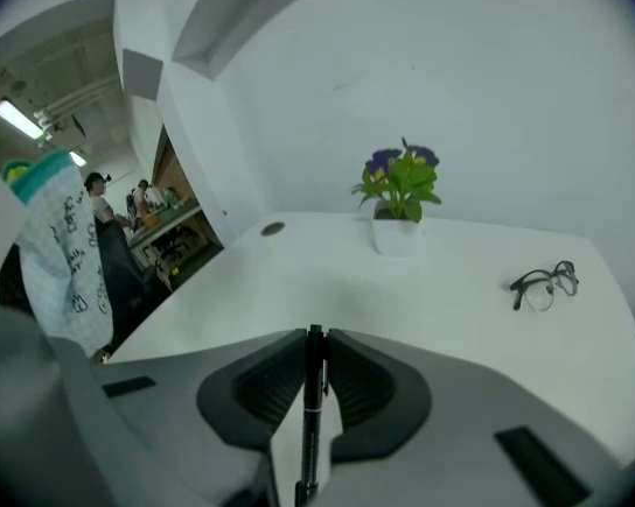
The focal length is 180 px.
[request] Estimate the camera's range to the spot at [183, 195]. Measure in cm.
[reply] 199.2 cm, roughly.
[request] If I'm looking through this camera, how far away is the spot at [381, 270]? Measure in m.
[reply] Approximately 0.253 m.
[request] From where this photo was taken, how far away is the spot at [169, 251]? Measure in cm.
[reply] About 281.0 cm.
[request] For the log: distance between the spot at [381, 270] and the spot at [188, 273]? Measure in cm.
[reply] Somewhere around 124.7 cm.
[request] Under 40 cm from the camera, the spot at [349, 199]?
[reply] No
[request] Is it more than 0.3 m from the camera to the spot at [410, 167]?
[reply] No
